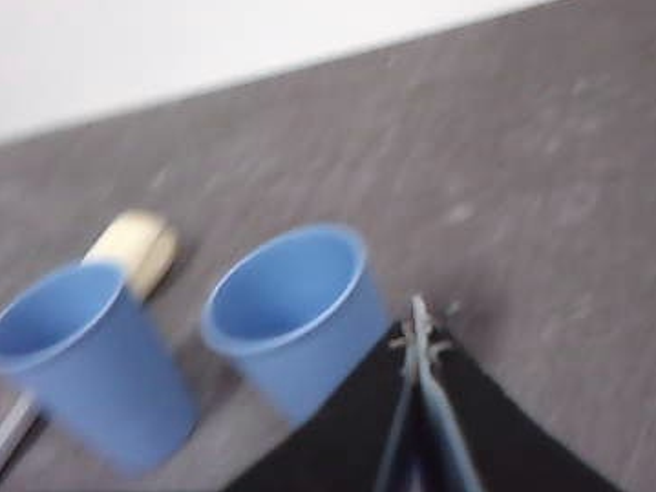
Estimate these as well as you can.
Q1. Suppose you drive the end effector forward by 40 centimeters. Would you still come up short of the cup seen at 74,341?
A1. No

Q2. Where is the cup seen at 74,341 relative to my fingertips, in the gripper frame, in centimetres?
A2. 17.3 centimeters to the left, then 15.2 centimeters down, then 24.4 centimeters forward

